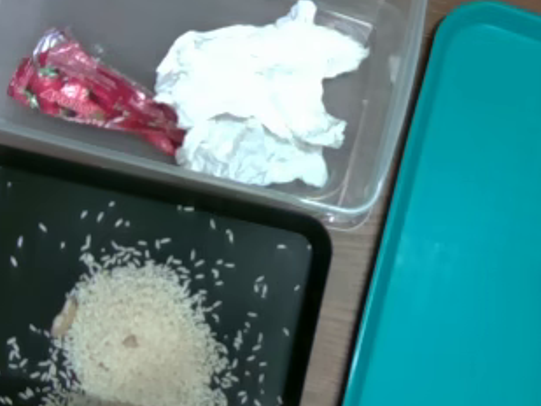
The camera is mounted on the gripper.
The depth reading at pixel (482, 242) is 17.6 inches.
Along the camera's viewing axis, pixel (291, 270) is 17.3 inches out.
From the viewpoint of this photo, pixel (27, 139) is 16.7 inches away.
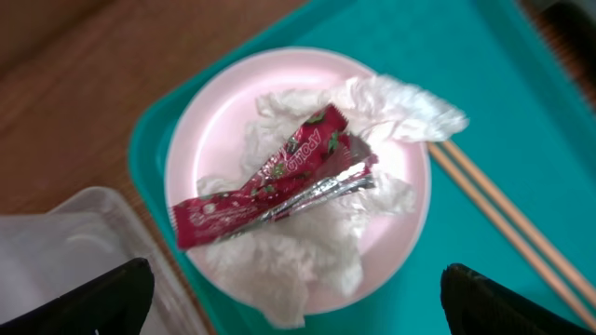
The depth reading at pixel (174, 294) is 9.3 inches.
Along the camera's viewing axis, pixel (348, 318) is 9.0 inches out.
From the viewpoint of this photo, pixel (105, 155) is 10.0 inches away.
